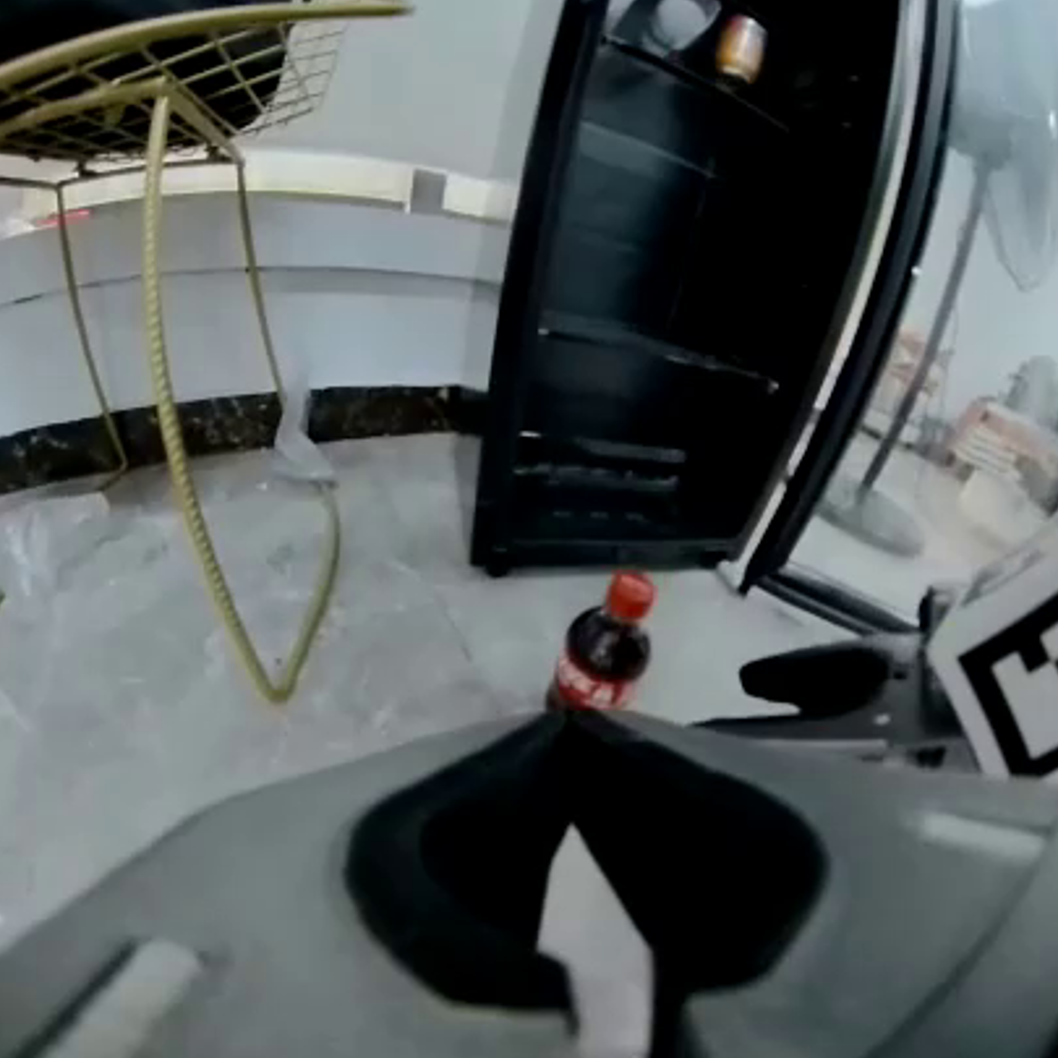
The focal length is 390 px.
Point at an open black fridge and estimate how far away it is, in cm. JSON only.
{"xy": [709, 246], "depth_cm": 53.9}
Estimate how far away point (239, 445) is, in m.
0.579
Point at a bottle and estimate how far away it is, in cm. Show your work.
Pixel: (604, 651)
Endpoints: (569, 631), (649, 655)
Size in pixels = sqrt((649 - 569)**2 + (655 - 631)**2) = 84 px
Actual size ~ 5.7 cm
Depth = focal length * actual size / size in pixels = 390 * 5.7 / 84 = 26.5 cm
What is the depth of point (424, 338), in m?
0.682
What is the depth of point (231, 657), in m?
0.296
